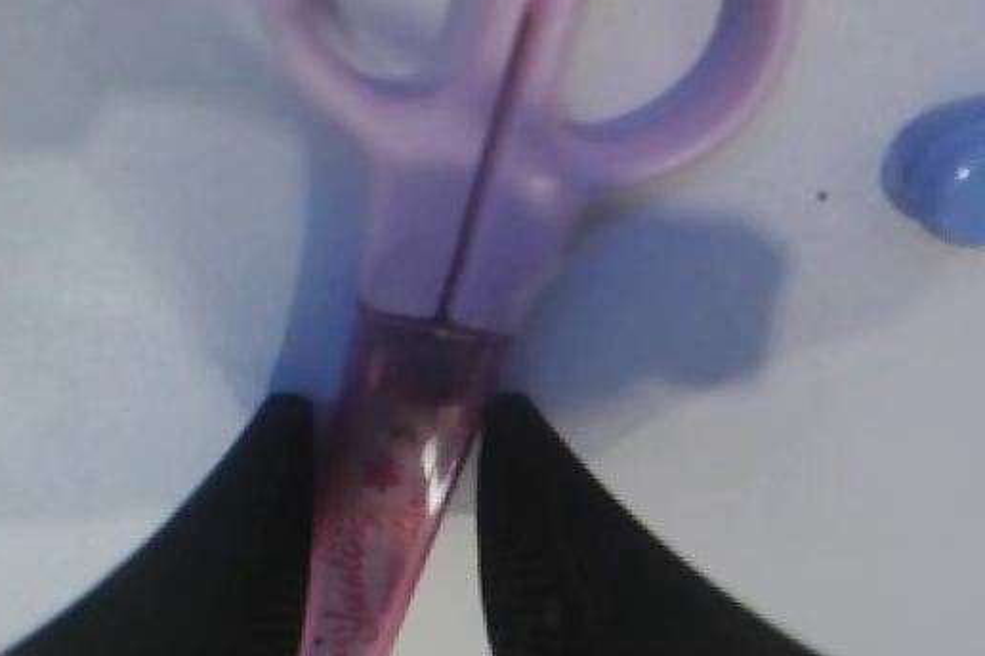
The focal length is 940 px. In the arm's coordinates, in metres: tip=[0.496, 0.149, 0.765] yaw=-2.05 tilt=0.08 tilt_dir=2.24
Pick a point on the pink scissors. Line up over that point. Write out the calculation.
Pink scissors: at (480, 225)
Going straight down, the gripper lands at: (396, 489)
Offset right in the image: about 0.008 m
Offset up in the image: about 0.037 m
Image right, in the arm's axes = (cos(yaw), sin(yaw)) = (cos(-2.05), sin(-2.05)) = (-0.461, -0.887)
Image up, in the arm's axes = (-sin(yaw), cos(yaw)) = (0.887, -0.461)
Move = offset right * image right + offset up * image up = 0.008 * (-0.461, -0.887) + 0.037 * (0.887, -0.461) = (0.029, -0.024) m
New position = tip + move = (0.496, 0.149) + (0.029, -0.024) = (0.525, 0.125) m
Distance to move = sqrt(0.029^2 + (-0.024)^2) = 0.038 m
Lined up before the move (within 0.02 m)? 0.038 >= 0.02, so no
